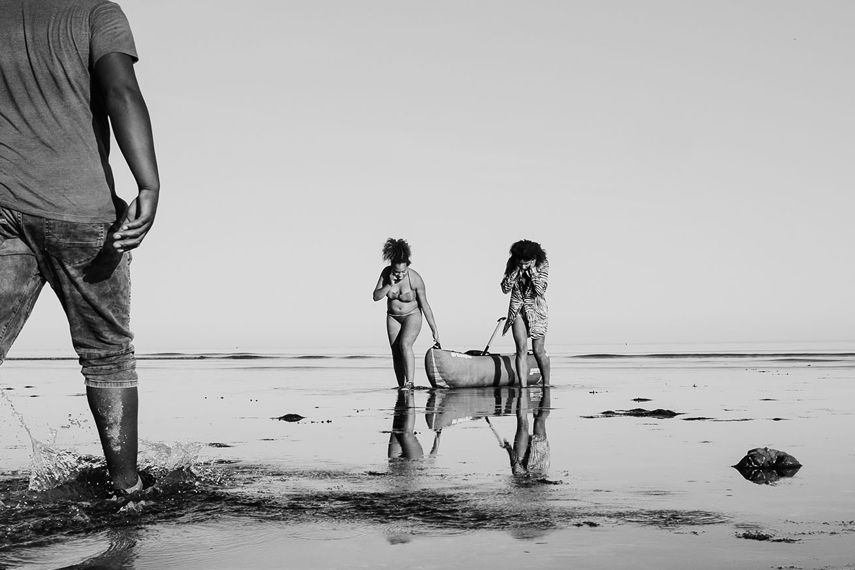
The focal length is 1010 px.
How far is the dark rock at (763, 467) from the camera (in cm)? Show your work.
Endpoints: (733, 466), (802, 466)
True size ~ 38.4 cm
Size in the image = 802 - 733 = 69 px
Depth = focal length * true size / size in the image = 1010 * 38.4 / 69 = 562.1 cm
